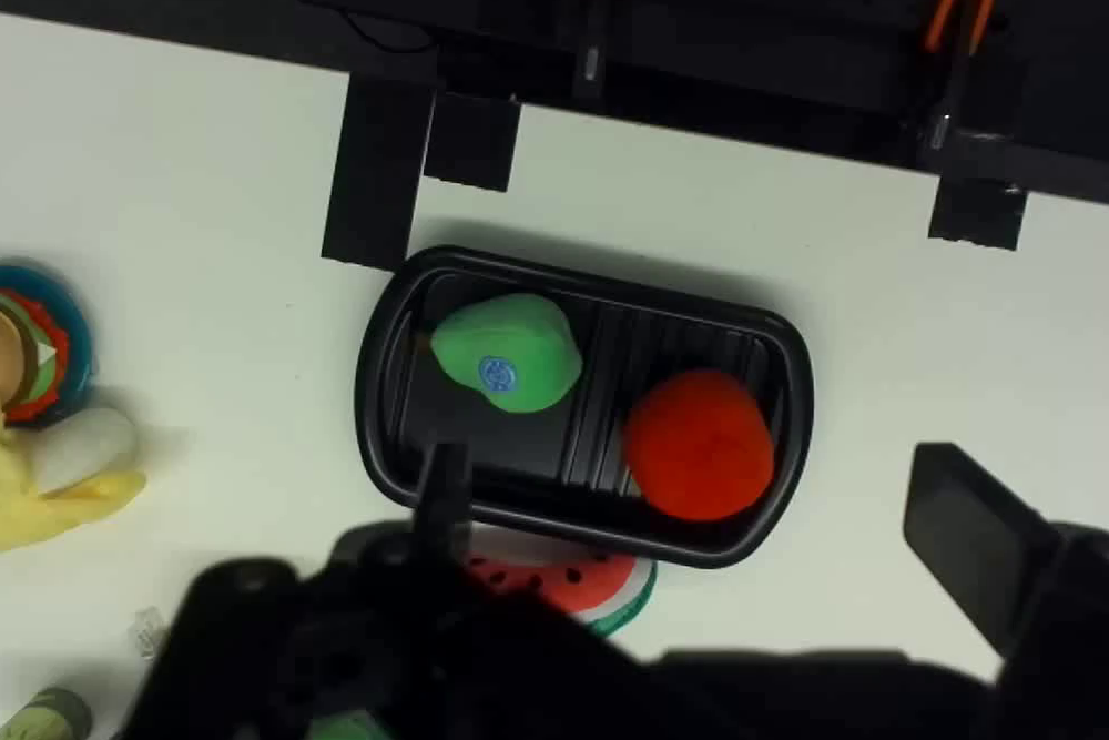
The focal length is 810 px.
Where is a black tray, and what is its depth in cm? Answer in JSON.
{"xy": [557, 489], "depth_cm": 49.1}
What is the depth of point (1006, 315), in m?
0.47
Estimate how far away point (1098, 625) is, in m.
0.09
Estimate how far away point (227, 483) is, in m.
0.51
